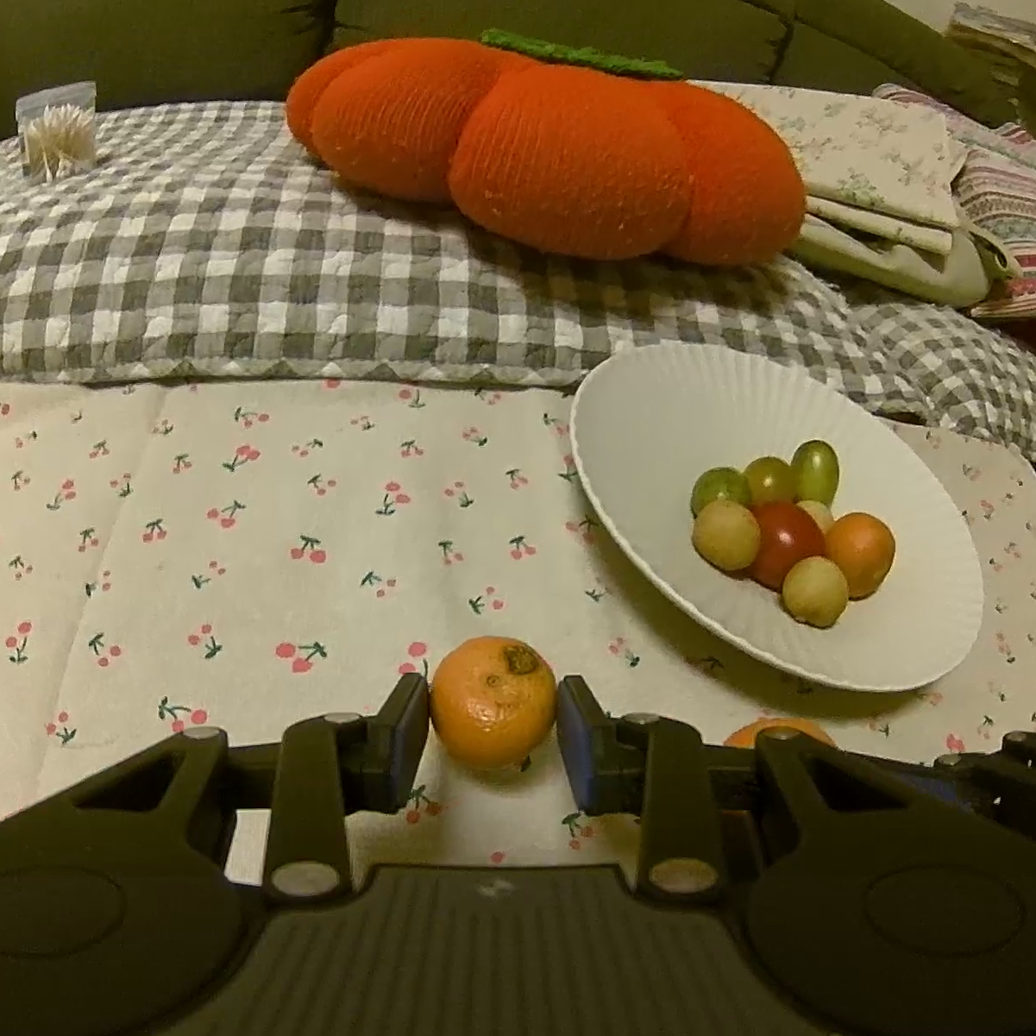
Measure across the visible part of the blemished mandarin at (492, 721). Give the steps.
Actual size ≈ 3.5 cm
Endpoints: (489, 774), (497, 637)
Apparent size = √((497 − 489)² + (774 − 637)²) = 137 px
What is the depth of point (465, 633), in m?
0.23
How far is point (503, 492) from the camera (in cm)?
27.9
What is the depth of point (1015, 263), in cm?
41.7
